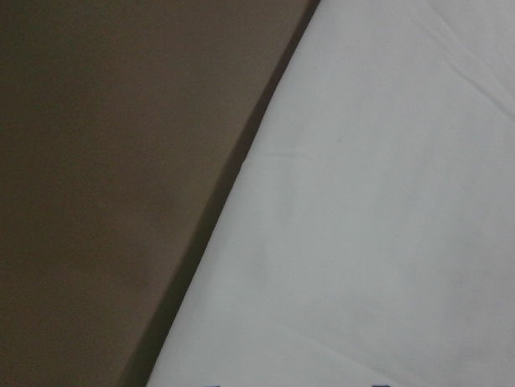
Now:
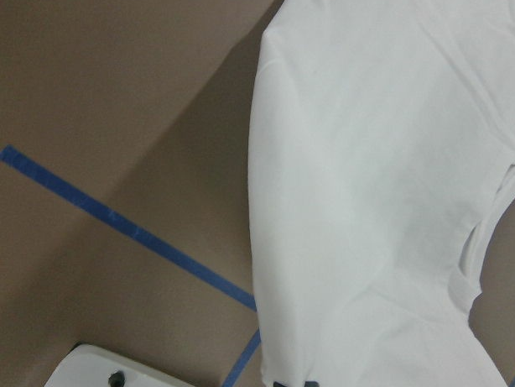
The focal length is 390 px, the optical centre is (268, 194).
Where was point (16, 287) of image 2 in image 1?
out of view
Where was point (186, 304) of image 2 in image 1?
out of view
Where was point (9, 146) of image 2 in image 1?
out of view
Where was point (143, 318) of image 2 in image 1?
out of view
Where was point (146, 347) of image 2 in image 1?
out of view
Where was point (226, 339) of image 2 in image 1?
out of view
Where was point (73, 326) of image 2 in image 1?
out of view
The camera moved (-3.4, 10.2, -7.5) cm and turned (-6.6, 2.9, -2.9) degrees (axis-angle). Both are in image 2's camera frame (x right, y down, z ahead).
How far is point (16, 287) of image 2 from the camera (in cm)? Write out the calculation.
Same point in image 1: out of view, so can't triangulate
Depth ≈ 24.9 cm
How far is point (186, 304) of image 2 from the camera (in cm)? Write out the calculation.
Same point in image 1: out of view, so can't triangulate
Depth ≈ 30.0 cm
